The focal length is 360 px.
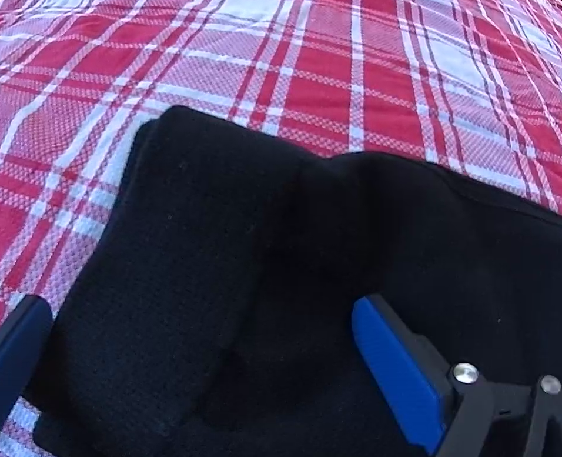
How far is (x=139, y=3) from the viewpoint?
0.733 feet

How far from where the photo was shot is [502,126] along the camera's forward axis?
0.198 metres

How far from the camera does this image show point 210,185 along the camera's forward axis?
11.0 cm

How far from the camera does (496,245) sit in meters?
0.131

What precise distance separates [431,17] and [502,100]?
0.113 metres

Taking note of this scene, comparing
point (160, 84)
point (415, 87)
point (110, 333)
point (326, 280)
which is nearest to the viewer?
point (110, 333)

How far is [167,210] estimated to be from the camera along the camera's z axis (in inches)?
4.22

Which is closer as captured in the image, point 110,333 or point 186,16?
point 110,333

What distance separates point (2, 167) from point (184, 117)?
99 mm

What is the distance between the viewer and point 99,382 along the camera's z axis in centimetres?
8.7

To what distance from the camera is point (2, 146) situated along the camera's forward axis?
0.136 metres

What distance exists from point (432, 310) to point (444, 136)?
4.19 inches

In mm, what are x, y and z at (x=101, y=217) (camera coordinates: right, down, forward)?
(-68, -3, 126)

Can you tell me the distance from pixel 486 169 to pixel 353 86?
88 millimetres

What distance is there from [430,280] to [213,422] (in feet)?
0.272

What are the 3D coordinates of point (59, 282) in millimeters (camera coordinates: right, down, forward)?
(-79, 21, 112)

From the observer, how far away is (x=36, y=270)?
0.366 ft

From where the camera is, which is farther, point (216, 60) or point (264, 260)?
point (216, 60)

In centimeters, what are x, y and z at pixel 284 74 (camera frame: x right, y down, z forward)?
(0.5, -8.5, 18.9)

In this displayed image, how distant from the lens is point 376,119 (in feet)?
0.584

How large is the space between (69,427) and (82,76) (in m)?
0.180

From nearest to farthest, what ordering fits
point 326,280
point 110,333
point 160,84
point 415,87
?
point 110,333
point 326,280
point 160,84
point 415,87

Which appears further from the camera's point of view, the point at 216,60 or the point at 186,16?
the point at 186,16
